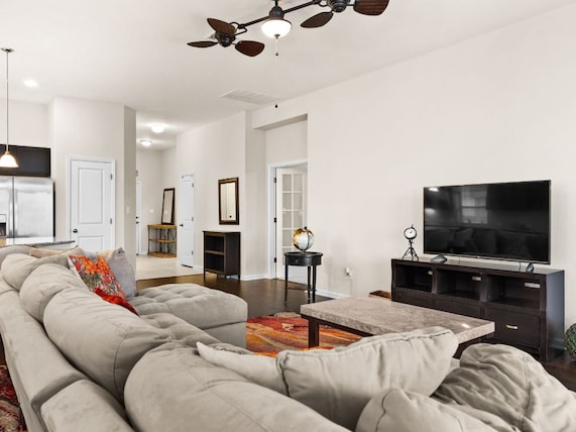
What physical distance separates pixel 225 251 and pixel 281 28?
4.57m

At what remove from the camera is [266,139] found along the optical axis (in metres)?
7.52

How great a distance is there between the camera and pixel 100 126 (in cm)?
662

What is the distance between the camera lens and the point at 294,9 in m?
3.39

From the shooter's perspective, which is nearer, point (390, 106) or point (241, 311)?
point (241, 311)

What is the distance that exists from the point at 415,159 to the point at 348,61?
1.38 metres

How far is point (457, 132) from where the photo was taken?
4.38m

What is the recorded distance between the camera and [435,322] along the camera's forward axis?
8.82 feet

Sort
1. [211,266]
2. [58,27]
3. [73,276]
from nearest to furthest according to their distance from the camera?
[73,276]
[58,27]
[211,266]

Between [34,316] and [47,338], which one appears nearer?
[47,338]

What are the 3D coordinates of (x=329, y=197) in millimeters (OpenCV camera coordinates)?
(577, -261, 5903)

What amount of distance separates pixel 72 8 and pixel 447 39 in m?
3.54

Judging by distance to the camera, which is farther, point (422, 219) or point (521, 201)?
point (422, 219)

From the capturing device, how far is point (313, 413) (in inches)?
27.0

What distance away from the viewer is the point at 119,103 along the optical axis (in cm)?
674

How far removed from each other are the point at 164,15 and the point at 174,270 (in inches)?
222

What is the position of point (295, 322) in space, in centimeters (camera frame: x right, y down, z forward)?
(7, 109, 433)

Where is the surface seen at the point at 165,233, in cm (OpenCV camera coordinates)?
(-338, 49, 1163)

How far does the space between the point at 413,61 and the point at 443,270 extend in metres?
2.39

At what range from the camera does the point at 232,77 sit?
549cm

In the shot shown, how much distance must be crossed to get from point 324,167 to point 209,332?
3.50m

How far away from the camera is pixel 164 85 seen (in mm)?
5790

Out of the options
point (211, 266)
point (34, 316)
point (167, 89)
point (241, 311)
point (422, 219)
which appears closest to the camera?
point (34, 316)
